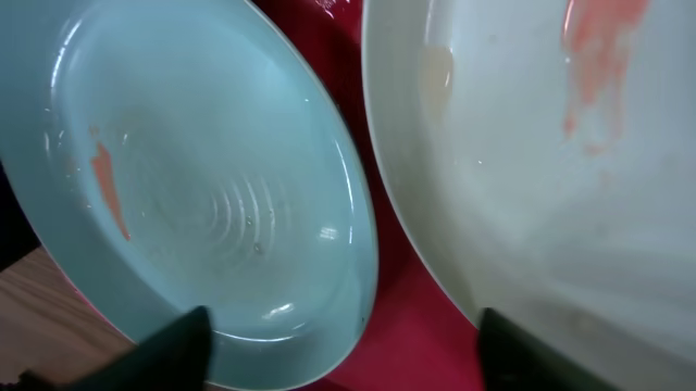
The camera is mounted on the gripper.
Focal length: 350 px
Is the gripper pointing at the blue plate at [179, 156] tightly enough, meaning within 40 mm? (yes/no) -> no
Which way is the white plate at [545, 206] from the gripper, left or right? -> It's right for the white plate at [545, 206].
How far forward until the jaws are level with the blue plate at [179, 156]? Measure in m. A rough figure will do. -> Still 0.07 m.
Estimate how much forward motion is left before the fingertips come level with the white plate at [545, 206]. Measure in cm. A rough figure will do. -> Close to 2 cm.
